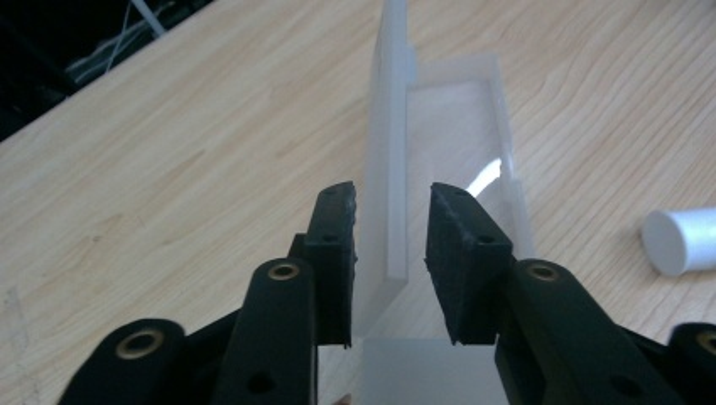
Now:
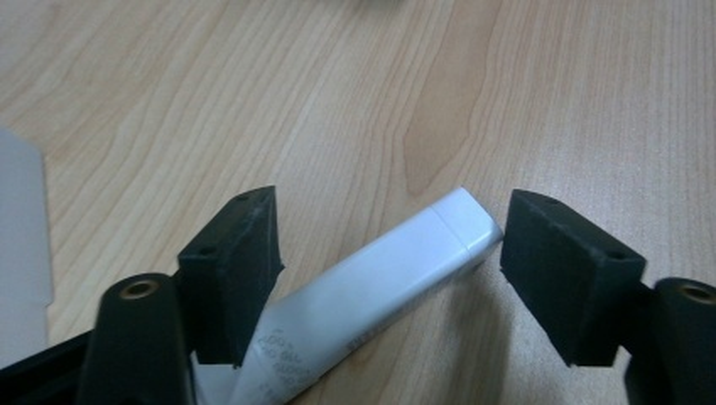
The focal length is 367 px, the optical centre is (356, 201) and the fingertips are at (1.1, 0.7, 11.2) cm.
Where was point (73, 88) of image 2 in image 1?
[509, 43]
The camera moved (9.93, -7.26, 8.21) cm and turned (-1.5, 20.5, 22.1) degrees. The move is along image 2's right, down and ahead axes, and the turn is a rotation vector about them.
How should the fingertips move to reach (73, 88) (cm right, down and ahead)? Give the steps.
Match in image 1: (509, 43)
Lens distortion: small
Without the rotation = (509, 43) rotated by (1.5, -20.5, -22.1) degrees = (306, 20)
Parallax in x = 306 - 73 = 233 px
Pixels from centre = 306 - 356 = -50 px
Depth = (focal length · move right - pixels from centre · move ahead) / parallax = (367 · 9.93 - (-50) · 8.21) / 233 = (3644.31 - (-410.5)) / 233 = 4054.81 / 233 = 17.4 cm
Right of the camera ≈ -13.6 cm
Down from the camera ≈ -5.5 cm
Offset = (right, down, depth) - fingertips = (-13.6, -5.5, 17.4) - (1.1, 0.7, 11.2) = (-14.7, -6.2, 6.2) cm
Is that point where the fingertips would close? no
